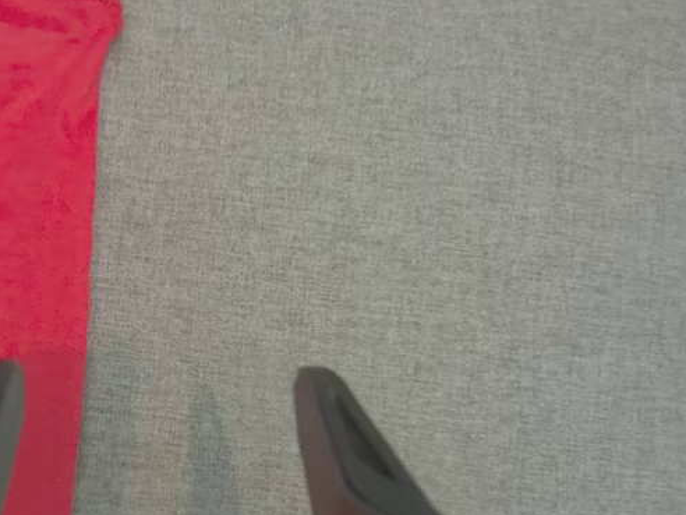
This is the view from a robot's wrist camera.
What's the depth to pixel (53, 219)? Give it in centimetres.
18.8 cm
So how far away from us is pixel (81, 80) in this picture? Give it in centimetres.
19.9 cm
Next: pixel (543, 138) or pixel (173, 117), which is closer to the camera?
Pixel (173, 117)
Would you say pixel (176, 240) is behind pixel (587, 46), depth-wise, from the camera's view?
No
